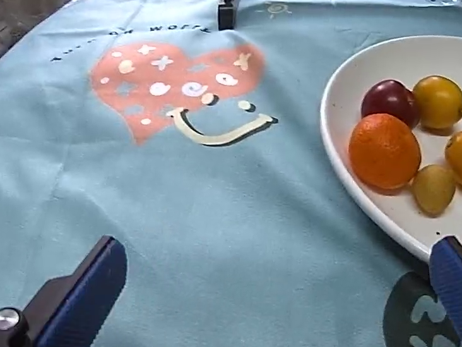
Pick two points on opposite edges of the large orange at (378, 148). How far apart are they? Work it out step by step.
True size: about 4.4 cm
Endpoints: (351, 132), (417, 172)
Size in the image = sqrt((417 - 351)^2 + (172 - 132)^2) = 77 px
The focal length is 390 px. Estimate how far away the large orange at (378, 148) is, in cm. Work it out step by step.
Distance = focal length * true size / size in the image = 390 * 4.4 / 77 = 22.3 cm
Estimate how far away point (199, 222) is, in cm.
21.4
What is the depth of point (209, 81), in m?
0.320
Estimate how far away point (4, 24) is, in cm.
100.1
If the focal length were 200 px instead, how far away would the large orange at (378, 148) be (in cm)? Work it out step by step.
Distance = focal length * true size / size in the image = 200 * 4.4 / 77 = 11.4 cm
